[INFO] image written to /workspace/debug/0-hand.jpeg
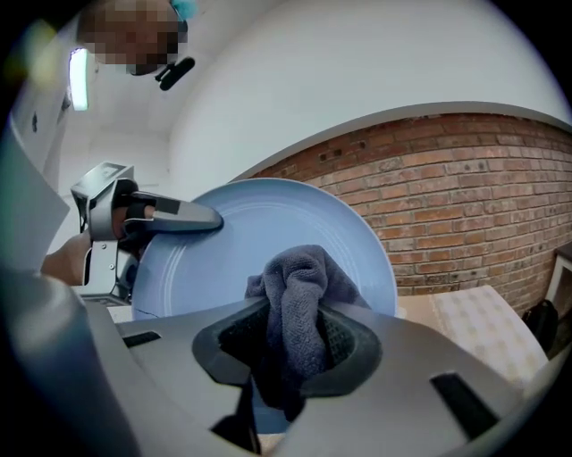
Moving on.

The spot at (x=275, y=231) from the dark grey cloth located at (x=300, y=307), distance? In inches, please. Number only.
3.8
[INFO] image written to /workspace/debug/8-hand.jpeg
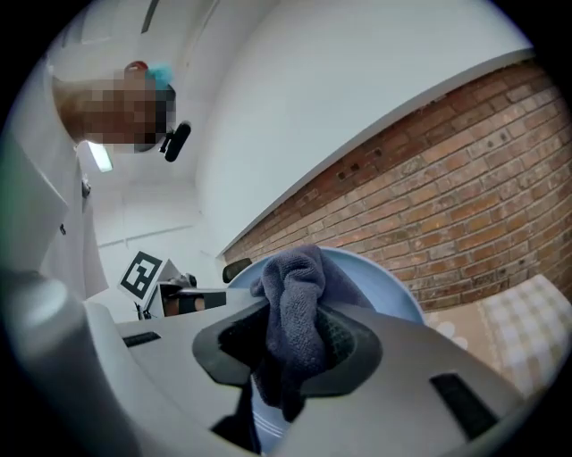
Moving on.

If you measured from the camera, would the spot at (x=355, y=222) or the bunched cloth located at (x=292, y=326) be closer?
bunched cloth located at (x=292, y=326)
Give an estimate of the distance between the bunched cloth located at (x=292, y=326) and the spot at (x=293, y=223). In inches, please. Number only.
33.8
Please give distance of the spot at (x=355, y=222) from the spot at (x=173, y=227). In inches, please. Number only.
122.1
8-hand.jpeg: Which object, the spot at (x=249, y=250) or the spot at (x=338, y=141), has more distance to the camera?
spot at (x=249, y=250)
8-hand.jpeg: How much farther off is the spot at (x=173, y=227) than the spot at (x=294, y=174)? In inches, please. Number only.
63.6
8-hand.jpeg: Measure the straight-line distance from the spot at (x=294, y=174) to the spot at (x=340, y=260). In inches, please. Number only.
22.9
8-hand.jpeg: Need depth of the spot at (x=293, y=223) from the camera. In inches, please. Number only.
36.6
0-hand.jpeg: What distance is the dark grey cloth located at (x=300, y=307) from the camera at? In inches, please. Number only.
3.2
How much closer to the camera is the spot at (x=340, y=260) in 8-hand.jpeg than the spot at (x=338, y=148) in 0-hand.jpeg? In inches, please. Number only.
16.6
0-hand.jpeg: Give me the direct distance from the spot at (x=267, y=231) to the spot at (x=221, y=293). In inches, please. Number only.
3.5
